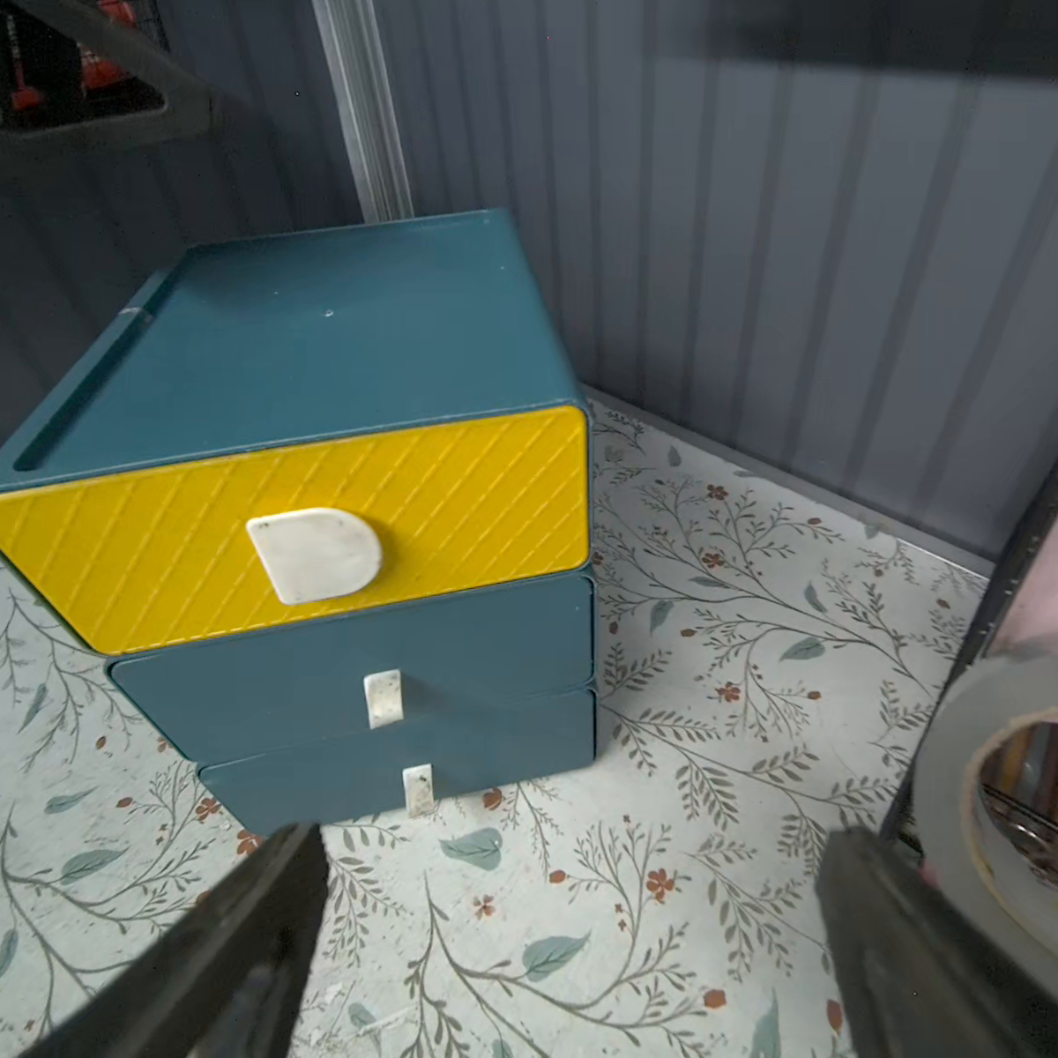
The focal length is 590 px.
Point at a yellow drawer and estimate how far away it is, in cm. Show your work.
Position in the image: (130, 545)
Opposite edges: (28, 579), (586, 484)
Span in pixels = √((586 - 28)² + (579 - 484)²) = 566 px
Real span ≈ 18.1 cm
Distance from the camera = focal length · real span / span in pixels = 590 · 18.1 / 566 = 18.9 cm
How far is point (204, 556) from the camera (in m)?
0.197
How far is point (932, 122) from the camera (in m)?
0.350
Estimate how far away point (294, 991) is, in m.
0.086
